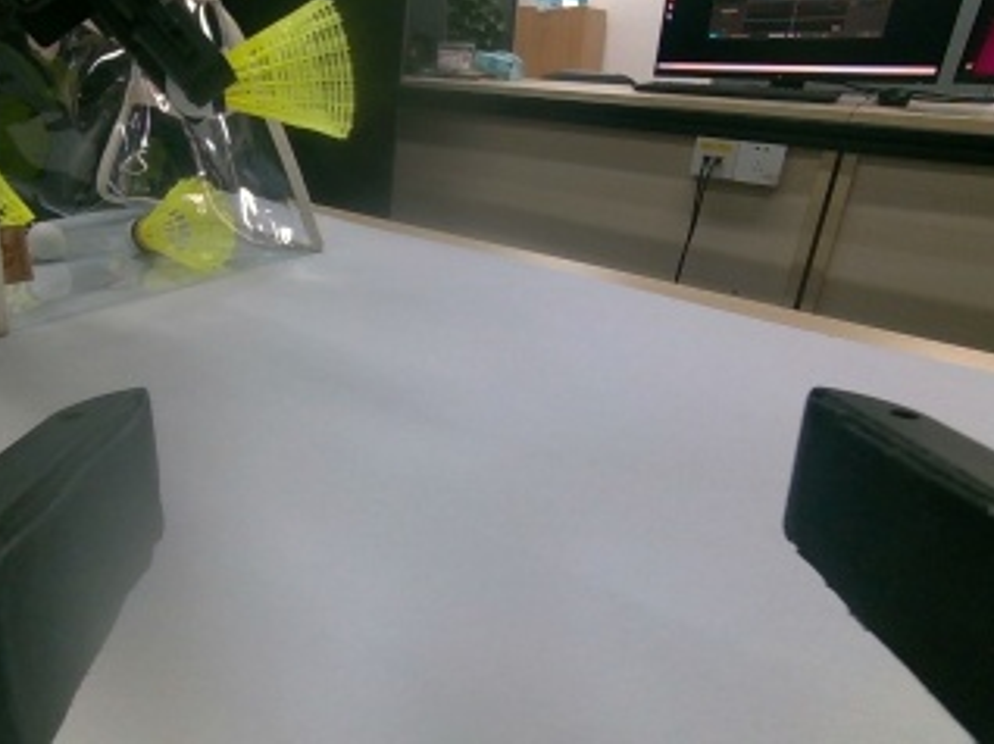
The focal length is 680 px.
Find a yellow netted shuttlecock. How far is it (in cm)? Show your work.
Position in the image: (289, 64)
Edges: (232, 67), (351, 67)
Span in the image = 351 - 232 = 119 px
Real span: about 5.4 cm
Depth = focal length * real span / span in the image = 680 * 5.4 / 119 = 30.9 cm
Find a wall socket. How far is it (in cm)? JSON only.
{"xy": [751, 157], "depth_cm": 135.2}
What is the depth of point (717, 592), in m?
0.21
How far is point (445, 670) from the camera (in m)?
0.18
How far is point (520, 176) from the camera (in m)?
1.68
